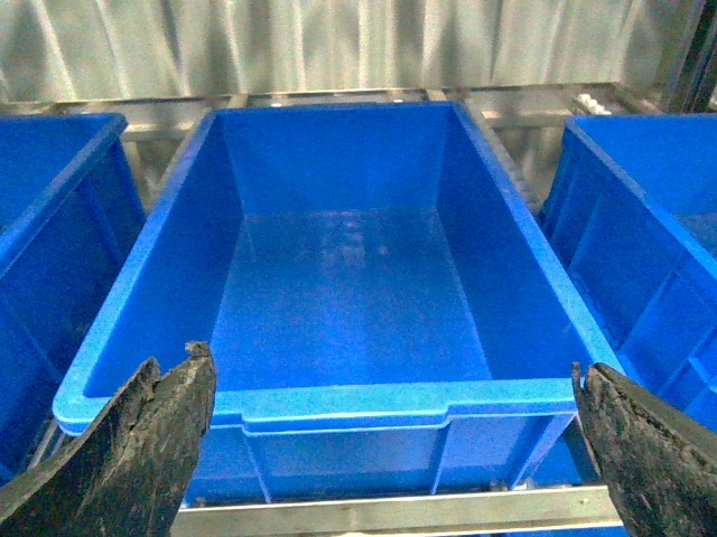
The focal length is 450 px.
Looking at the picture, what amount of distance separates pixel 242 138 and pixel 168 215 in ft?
0.89

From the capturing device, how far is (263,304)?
57.0 centimetres

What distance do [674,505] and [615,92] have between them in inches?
47.43

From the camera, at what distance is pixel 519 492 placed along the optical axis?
0.36 meters

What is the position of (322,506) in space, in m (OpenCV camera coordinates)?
(-0.030, 0.188, 0.358)

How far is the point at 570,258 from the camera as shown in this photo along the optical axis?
22.85 inches

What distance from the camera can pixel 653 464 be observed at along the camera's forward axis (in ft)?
0.25

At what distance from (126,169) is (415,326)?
46.2cm

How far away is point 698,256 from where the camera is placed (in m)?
0.37

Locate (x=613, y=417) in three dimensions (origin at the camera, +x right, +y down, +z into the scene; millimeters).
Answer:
(50, 29, 87)

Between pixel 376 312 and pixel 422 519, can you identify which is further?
pixel 376 312

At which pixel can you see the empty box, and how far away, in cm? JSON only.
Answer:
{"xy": [337, 404], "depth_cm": 26.2}

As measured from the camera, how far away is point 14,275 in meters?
0.39

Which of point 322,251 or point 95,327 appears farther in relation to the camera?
point 322,251

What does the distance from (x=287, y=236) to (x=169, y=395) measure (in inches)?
24.08

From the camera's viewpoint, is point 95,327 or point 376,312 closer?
point 95,327

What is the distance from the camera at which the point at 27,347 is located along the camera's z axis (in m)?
0.41

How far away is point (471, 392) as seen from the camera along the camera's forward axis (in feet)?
0.89
